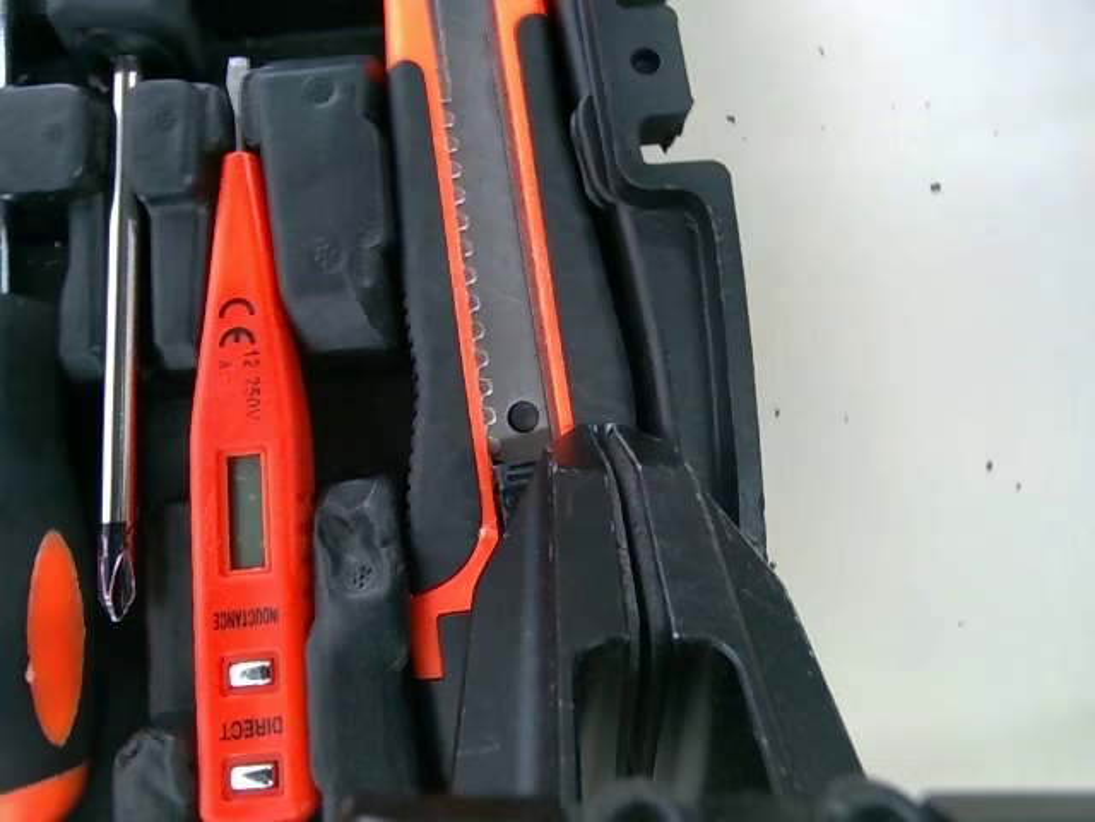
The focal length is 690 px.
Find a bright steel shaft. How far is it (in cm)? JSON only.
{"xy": [120, 381], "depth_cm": 10.9}
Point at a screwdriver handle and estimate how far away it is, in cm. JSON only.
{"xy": [47, 595], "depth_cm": 10.3}
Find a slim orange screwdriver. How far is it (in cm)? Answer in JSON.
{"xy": [252, 487], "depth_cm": 10.3}
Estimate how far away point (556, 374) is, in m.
0.106
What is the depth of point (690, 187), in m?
0.104
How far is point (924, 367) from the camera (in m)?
0.130
